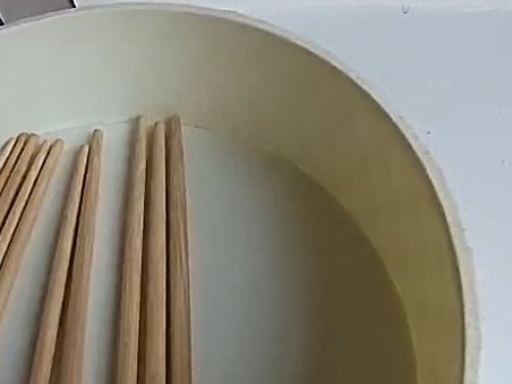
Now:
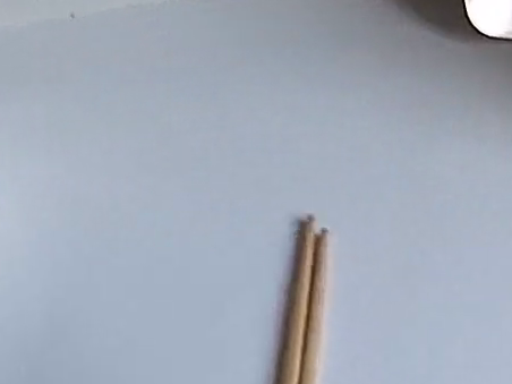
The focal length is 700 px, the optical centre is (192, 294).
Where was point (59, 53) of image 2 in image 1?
[417, 74]
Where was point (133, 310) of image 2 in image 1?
out of view
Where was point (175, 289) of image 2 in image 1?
out of view
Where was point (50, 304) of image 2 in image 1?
out of view
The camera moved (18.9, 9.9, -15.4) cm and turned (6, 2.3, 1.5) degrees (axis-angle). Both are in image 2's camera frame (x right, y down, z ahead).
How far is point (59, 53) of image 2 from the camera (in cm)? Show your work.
In image 1: (417, 74)
Lens distortion: too large to triangulate
Depth by eye ~ 47.9 cm
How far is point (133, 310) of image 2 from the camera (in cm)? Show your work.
In image 1: out of view, so can't triangulate
Depth by eye ~ 31.8 cm
